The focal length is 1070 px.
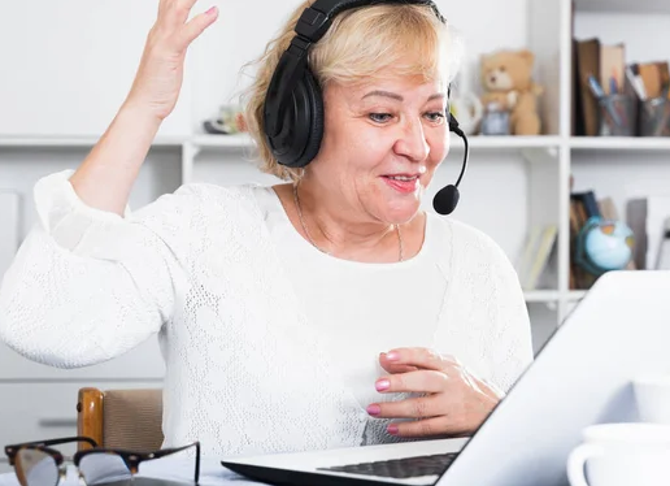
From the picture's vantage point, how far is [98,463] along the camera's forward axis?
806 mm

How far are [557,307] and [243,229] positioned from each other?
5.16ft

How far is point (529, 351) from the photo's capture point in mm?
1466

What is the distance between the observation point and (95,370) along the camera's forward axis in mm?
2684

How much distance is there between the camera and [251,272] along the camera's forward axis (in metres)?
1.39

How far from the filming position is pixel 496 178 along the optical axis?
10.1ft

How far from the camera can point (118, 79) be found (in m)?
2.71

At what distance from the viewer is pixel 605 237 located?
2.80 meters

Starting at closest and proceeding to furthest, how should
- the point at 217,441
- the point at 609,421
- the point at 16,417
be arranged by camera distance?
the point at 609,421, the point at 217,441, the point at 16,417

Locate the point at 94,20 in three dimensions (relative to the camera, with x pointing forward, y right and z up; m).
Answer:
(2.72, -0.61, 0.56)

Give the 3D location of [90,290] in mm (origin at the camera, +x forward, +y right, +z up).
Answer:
(1198, -272, -53)

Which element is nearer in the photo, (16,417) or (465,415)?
(465,415)

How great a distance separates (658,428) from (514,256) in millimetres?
2396

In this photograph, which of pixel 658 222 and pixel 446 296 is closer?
pixel 446 296

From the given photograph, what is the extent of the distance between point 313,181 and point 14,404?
1.50m

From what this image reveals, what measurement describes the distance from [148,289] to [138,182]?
1739 millimetres

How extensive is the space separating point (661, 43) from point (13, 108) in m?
1.82

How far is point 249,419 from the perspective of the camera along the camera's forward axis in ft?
4.35

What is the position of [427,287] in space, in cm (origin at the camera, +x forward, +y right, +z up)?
(146, 13, -6)

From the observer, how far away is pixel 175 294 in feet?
4.45

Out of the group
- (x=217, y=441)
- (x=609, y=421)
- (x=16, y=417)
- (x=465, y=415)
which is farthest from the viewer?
(x=16, y=417)

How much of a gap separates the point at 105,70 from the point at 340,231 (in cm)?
142

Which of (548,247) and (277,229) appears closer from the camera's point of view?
(277,229)
